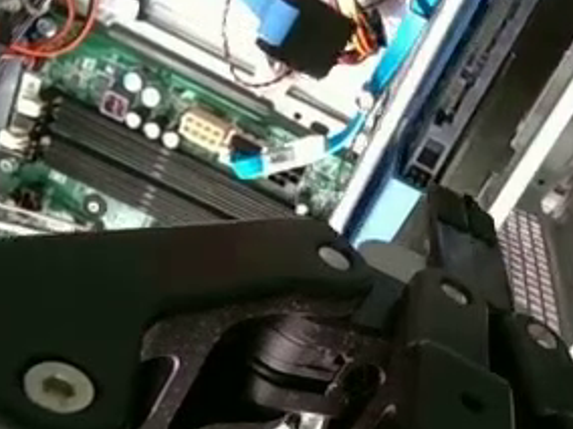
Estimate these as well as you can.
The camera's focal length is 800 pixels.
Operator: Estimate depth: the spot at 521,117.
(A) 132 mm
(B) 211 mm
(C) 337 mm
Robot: B
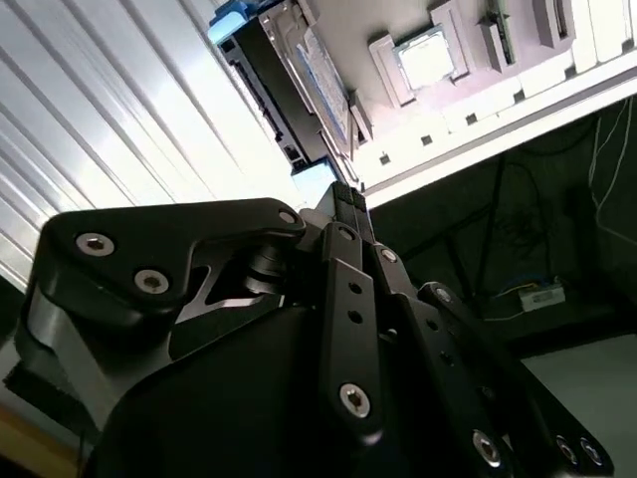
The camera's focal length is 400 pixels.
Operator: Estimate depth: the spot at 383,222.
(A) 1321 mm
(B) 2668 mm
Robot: A
